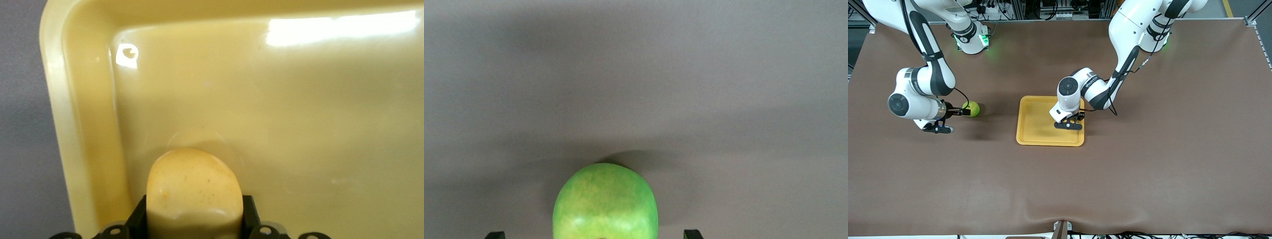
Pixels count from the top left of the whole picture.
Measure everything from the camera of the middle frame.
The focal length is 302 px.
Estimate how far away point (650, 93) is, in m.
0.229
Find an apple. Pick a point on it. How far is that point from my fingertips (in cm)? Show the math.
Where the fingertips would meet: at (594, 236), depth ≈ 16.4 cm
Apple: at (606, 218), depth ≈ 20.1 cm
Ahead = object depth - fingertip depth = 20.1 - 16.4 = 3.7 cm
Right of the fingertips ≈ 0.5 cm
Down from the fingertips ≈ 0.1 cm
Total distance = sqrt(ahead^2 + right^2 + down^2) = sqrt(3.7^2 + 0.5^2 + 0.1^2) = 3.7 cm
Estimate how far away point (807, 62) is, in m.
0.214
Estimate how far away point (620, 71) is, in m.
0.222
